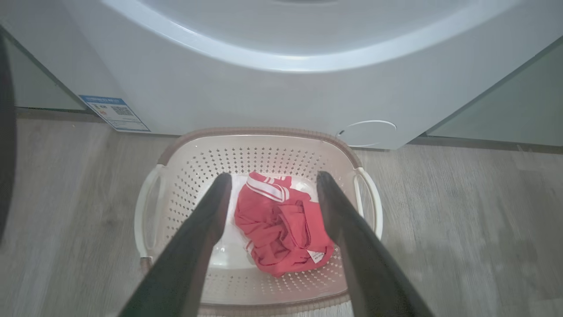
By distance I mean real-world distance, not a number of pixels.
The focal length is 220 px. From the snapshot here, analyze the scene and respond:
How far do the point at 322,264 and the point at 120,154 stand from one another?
0.479m

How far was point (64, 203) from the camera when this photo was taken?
16.35 inches

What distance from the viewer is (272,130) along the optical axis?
0.346 m

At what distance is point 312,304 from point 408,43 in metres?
0.331

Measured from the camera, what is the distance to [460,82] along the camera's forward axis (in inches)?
11.48

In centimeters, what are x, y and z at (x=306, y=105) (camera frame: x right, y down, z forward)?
(4.0, -10.0, 34.5)

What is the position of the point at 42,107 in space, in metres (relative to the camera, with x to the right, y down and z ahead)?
(-0.460, -0.115, 0.387)

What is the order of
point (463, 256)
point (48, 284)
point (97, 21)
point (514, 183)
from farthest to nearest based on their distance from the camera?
point (514, 183) > point (463, 256) > point (48, 284) > point (97, 21)

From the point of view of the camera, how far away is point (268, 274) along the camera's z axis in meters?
0.377

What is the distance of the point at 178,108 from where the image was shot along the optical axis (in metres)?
0.361

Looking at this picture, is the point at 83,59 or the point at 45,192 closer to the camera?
the point at 83,59

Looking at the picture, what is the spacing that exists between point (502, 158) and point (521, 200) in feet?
0.412

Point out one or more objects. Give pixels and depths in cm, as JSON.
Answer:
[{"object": "basket", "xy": [198, 167], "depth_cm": 39.2}, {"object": "red garment", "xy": [282, 229], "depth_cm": 37.6}]

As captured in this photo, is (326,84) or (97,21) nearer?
(97,21)

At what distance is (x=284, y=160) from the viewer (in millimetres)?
421

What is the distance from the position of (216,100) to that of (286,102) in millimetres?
110

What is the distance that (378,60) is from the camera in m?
0.261

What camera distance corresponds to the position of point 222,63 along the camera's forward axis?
26.8 cm
